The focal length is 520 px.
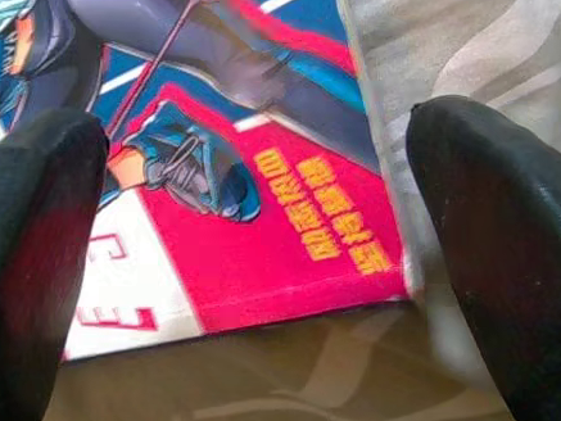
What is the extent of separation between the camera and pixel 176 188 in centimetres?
12.6

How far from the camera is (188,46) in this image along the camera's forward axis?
12.6 centimetres

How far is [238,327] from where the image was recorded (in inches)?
4.65

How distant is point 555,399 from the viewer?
67 mm

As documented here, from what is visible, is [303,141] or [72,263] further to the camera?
[303,141]

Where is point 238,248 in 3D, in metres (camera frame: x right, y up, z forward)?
(-0.010, -0.009, 0.118)

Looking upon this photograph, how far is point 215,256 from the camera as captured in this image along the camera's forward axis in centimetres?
12.1

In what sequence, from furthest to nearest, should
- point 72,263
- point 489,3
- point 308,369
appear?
point 308,369, point 489,3, point 72,263

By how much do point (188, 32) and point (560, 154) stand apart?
0.091 metres

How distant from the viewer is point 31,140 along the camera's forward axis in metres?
0.070

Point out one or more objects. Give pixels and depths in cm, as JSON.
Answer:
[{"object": "book", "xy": [172, 134], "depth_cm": 12.7}]

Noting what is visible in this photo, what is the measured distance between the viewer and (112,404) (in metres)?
0.159

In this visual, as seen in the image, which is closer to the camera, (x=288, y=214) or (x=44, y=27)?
(x=288, y=214)

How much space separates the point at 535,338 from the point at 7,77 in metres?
0.156

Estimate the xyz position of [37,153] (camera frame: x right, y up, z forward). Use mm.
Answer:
(-33, 8, 68)

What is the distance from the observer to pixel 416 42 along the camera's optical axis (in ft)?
0.377

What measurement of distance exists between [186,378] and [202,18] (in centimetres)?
9.8
